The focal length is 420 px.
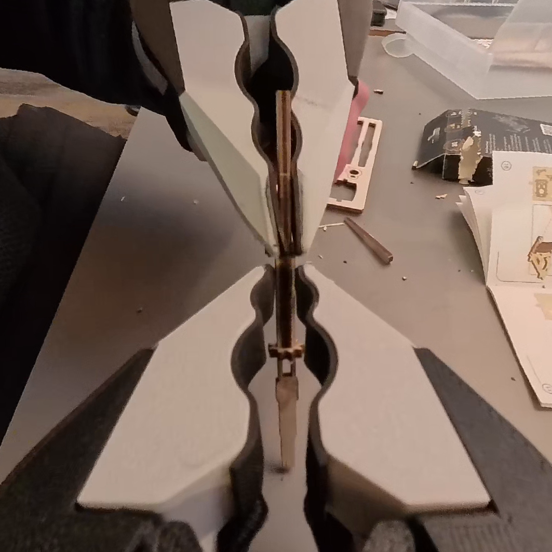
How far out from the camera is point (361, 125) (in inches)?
16.69

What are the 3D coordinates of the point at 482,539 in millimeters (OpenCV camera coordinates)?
(29, 38, 55)

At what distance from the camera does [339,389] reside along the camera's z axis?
0.082 m

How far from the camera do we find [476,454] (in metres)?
0.068

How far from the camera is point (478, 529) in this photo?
0.057 m

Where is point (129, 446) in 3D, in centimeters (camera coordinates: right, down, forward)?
(-2.5, 3.0, 7.0)

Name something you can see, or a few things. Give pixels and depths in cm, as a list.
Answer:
- thin wooden rod (284, 327): 14.2 cm

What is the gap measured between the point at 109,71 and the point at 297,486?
258 mm

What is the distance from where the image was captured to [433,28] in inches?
20.97

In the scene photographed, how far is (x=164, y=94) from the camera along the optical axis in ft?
0.840

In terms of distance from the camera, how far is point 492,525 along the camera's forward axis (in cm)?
5.7

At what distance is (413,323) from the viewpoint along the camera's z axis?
24.1 centimetres
